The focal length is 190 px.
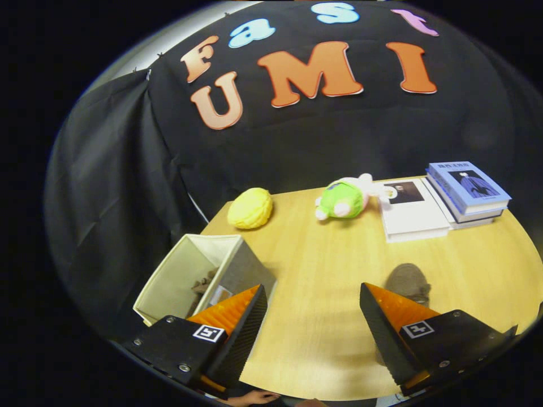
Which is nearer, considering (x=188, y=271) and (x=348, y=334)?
(x=348, y=334)

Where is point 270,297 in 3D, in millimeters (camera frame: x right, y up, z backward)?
(-14, -232, -359)

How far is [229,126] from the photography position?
2.581 ft

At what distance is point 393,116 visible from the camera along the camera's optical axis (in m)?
0.508

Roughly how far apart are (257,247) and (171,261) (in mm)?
264

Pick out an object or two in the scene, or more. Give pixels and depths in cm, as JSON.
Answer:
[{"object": "open box", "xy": [202, 277], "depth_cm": 41.5}, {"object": "wooden table", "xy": [319, 271], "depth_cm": 37.8}, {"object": "green plush toy", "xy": [342, 199], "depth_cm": 42.1}, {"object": "yellow plush", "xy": [250, 207], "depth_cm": 58.9}]

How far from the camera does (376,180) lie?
2.219 feet

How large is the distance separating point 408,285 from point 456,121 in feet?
2.490

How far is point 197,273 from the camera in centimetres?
40.9

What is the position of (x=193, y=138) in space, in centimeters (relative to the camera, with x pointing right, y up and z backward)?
(-44.5, 40.0, -89.2)

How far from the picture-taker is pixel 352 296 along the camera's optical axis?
28.7cm

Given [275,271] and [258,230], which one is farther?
[258,230]

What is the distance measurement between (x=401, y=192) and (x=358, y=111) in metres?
0.384

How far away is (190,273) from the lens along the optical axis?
0.393m

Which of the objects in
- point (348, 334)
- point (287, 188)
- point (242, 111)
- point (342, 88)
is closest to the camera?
point (348, 334)

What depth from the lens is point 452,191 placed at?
0.956ft

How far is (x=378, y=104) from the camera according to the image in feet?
1.666

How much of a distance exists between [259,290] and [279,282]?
291 mm
